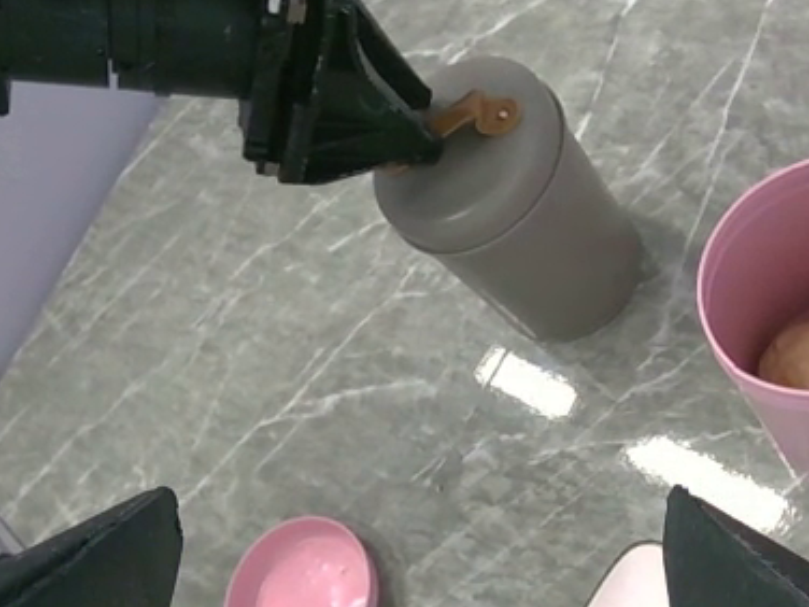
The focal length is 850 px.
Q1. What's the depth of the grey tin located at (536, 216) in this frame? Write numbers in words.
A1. Forty-three centimetres

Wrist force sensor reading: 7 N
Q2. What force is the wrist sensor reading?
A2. 7 N

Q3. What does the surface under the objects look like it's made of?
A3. Polished grey marble or a marble-look finish

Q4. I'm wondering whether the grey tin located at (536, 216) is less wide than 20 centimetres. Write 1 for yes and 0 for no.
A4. 1

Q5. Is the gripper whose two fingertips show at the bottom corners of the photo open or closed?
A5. The gripper is open, with its fingertips wide apart.

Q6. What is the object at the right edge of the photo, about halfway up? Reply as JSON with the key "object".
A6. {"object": "pink bucket-like container"}

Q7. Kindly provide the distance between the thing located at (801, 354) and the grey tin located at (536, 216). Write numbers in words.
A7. Fifteen centimetres

